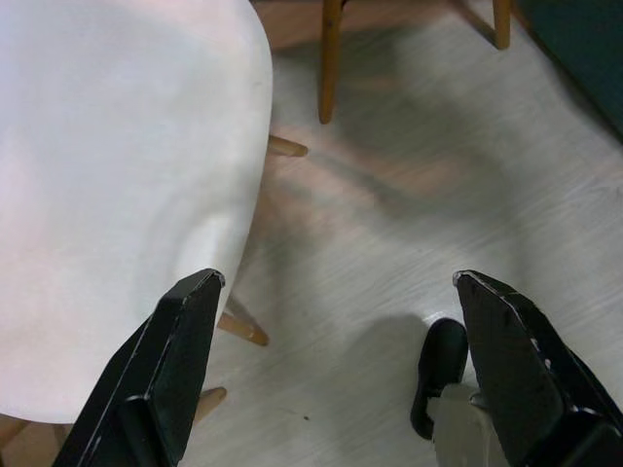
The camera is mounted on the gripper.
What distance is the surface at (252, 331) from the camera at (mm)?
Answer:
666 millimetres.
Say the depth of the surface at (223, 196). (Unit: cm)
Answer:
32.4 centimetres.
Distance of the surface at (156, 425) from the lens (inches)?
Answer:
2.8 inches.
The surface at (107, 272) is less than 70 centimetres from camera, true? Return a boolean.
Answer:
True
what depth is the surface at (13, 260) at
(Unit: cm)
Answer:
33.8 centimetres.
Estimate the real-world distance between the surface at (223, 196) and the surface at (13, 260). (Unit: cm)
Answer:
19.2 centimetres.
